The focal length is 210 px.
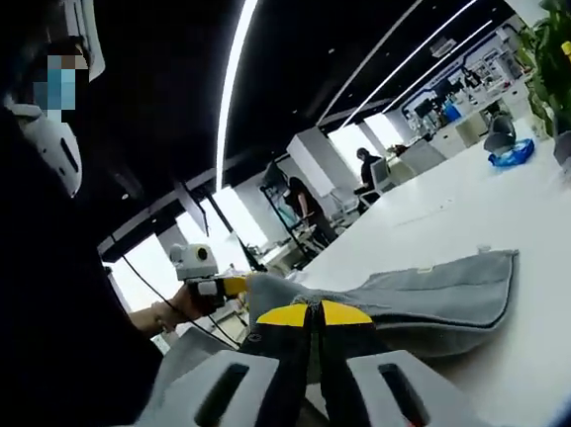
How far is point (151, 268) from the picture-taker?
4006 mm

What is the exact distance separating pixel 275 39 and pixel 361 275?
108.01 inches

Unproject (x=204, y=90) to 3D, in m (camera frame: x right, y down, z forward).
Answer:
(-1.102, -1.575, 2.233)

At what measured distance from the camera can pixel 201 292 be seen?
0.948 feet

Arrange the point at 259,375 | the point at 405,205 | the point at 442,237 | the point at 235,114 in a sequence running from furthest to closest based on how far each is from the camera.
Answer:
the point at 235,114, the point at 405,205, the point at 442,237, the point at 259,375

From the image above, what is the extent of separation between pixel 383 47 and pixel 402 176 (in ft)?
9.042

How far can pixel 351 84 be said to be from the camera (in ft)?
12.863

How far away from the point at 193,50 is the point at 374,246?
7.940ft

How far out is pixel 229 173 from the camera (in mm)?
4866

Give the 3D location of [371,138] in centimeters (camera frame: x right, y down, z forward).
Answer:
(241.6, -213.9, 532.0)

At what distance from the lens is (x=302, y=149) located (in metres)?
4.839

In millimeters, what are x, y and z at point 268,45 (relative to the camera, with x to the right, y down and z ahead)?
(-281, -2095, 2000)

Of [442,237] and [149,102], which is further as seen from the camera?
[149,102]

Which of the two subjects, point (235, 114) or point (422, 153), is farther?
point (235, 114)

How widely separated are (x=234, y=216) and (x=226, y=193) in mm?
653

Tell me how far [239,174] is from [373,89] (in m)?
4.266

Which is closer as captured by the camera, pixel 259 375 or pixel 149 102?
pixel 259 375

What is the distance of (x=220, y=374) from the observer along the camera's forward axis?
4.9 centimetres

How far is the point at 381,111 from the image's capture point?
5385 mm

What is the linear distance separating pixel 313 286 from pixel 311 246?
6.469ft

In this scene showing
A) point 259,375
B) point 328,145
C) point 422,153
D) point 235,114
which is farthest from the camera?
point 328,145

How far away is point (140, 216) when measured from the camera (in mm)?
3717

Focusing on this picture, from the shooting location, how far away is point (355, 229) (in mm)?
1011
